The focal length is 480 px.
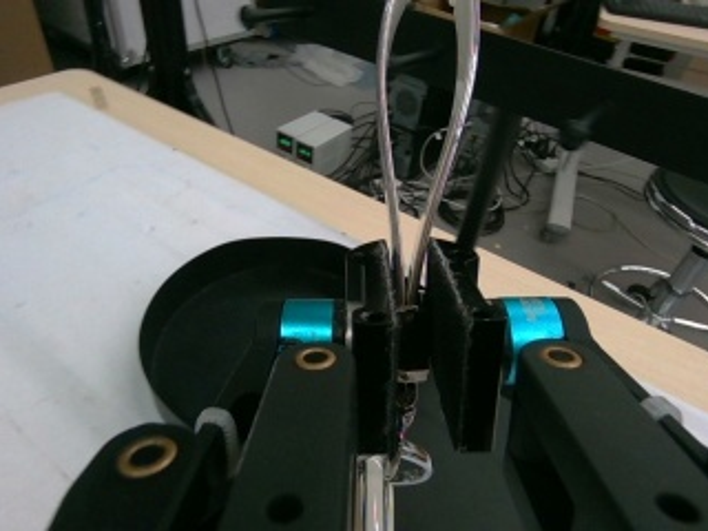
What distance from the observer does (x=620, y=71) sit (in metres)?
0.158

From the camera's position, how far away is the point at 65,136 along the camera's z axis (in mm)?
463

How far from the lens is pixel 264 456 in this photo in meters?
0.052

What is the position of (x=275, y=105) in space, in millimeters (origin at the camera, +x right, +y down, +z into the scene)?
(-327, -669, 2006)

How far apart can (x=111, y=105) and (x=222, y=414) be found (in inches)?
22.59

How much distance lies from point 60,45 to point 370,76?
4.243 feet

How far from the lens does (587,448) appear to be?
52 millimetres

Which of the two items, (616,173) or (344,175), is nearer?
(344,175)

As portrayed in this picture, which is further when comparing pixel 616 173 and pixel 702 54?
pixel 616 173

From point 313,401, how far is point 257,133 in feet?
6.076

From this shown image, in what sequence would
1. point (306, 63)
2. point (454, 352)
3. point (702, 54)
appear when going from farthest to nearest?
point (306, 63)
point (702, 54)
point (454, 352)

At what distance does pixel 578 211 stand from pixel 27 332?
181.5 centimetres

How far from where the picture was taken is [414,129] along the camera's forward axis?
5.315 feet

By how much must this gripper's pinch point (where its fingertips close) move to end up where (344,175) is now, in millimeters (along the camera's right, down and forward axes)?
(-43, -305, 1492)

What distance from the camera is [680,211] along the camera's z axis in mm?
919

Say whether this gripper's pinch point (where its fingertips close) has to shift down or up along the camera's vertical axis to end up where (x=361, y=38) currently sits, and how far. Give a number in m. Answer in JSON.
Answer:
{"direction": "up", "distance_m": 0.104}

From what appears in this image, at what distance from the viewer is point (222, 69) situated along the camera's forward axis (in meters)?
2.210

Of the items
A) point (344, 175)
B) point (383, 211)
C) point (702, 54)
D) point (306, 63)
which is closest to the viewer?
point (383, 211)

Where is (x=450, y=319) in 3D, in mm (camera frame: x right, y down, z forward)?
(18, 10, 88)

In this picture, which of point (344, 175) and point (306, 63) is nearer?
point (344, 175)

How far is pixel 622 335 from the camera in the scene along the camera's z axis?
363mm

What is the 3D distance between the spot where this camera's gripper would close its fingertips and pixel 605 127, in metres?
0.110

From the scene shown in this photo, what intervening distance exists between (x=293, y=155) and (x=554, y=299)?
152.1cm

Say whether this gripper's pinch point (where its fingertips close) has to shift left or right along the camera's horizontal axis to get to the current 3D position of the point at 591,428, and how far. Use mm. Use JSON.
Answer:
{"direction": "right", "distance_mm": 18}

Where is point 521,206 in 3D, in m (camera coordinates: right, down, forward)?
(0.611, -0.214, 1.752)

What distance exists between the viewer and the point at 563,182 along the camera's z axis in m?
1.747

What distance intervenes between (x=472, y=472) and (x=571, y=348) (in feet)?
0.685
